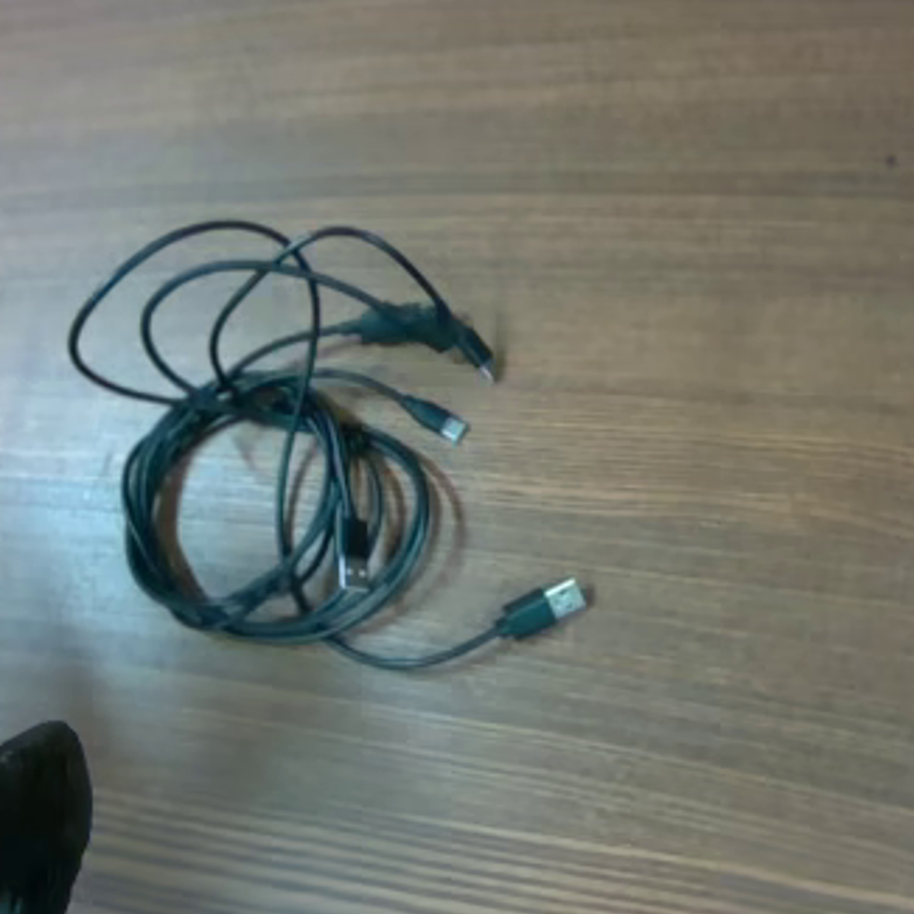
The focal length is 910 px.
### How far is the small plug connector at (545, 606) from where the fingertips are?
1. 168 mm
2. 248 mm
2

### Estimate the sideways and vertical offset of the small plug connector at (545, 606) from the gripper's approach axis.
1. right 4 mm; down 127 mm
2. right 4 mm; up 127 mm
1

